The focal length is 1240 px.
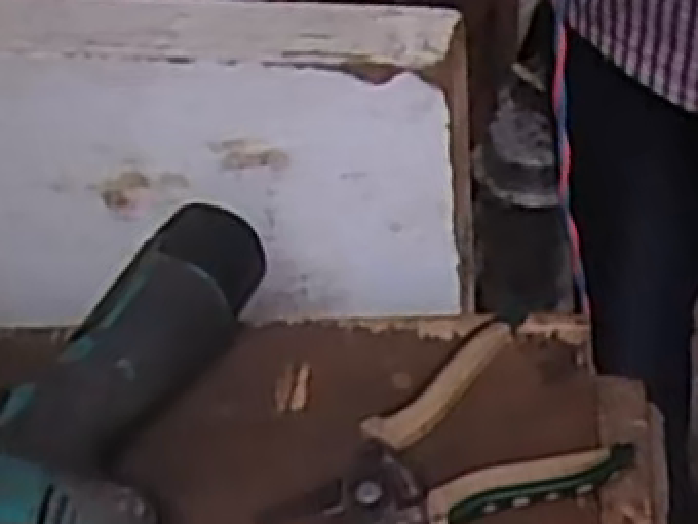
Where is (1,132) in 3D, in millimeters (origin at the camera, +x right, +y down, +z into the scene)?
(-176, -67, 667)

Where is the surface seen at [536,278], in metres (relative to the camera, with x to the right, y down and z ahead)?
(0.224, 0.020, 1.475)

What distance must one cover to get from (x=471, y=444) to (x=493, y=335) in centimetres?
5.2

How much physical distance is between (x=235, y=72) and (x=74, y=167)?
0.11 meters

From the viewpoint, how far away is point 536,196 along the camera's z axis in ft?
4.39

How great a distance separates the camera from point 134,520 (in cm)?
50.9

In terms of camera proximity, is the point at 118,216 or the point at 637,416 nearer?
the point at 637,416

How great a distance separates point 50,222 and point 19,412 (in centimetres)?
17.0

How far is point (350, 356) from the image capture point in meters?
0.61

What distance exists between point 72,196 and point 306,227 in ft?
0.41

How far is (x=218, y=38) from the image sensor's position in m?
0.63

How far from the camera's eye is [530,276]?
4.869 ft

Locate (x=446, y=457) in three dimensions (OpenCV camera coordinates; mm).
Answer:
(45, 89, 572)

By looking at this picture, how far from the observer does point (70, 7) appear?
657mm

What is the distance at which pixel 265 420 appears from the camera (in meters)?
0.59

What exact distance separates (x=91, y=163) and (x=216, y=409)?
0.16 m

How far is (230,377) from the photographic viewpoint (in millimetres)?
597

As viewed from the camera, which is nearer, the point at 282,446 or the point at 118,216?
the point at 282,446

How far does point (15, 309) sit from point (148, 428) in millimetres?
194

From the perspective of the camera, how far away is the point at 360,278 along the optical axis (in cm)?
69.3

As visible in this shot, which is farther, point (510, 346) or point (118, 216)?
point (118, 216)
